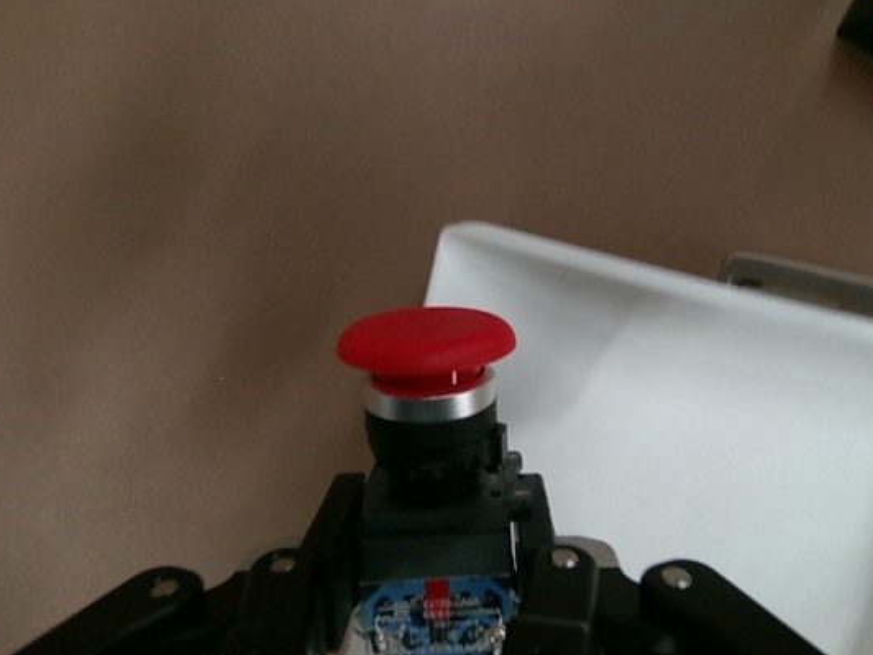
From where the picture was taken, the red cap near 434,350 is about 0.128 meters away.
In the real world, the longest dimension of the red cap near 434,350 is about 0.036 meters.
